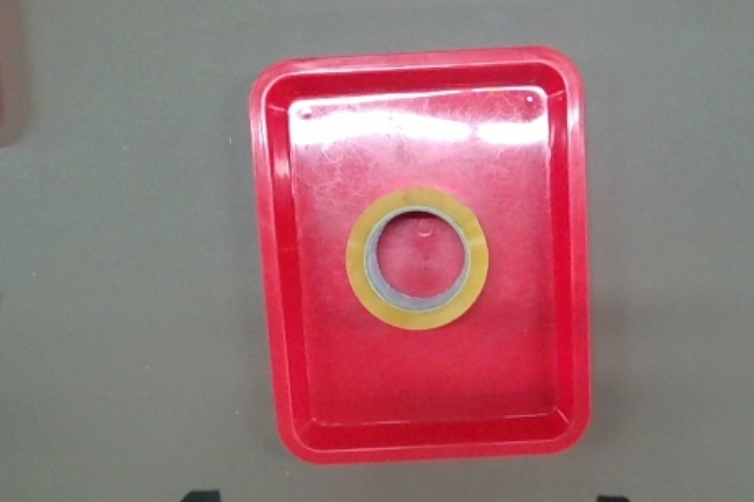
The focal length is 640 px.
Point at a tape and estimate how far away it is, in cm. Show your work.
Position in the image: (407, 310)
Endpoints: (417, 187), (417, 330)
Size in the image = 330 - 187 = 143 px
Physical size ~ 11.2 cm
Distance from the camera = focal length * physical size / size in the image = 640 * 11.2 / 143 = 50.1 cm
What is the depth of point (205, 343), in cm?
55.6
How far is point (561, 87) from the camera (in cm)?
50.2
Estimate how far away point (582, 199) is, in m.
0.512
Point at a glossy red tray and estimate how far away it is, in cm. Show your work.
Position in the image: (363, 138)
Endpoints: (413, 55), (436, 456)
Size in the image = sqrt((436 - 413)**2 + (456 - 55)**2) = 402 px
Physical size ~ 33.0 cm
Distance from the camera = focal length * physical size / size in the image = 640 * 33.0 / 402 = 52.5 cm
